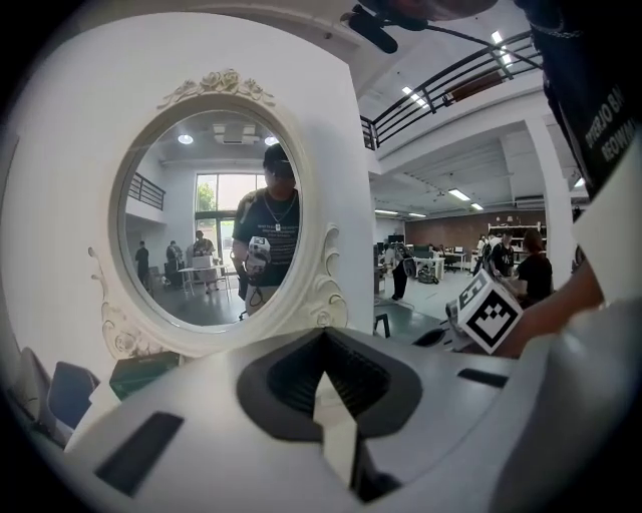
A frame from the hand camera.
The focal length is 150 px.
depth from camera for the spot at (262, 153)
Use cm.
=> About 31.7 centimeters
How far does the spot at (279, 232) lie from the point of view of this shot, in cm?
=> About 34.7 centimeters
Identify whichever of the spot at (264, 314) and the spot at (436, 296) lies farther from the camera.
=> The spot at (436, 296)
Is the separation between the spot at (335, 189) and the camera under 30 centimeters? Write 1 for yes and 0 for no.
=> 0
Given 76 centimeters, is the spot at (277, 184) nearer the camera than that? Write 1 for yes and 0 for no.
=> 1
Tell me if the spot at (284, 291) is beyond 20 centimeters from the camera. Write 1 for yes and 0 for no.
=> 1
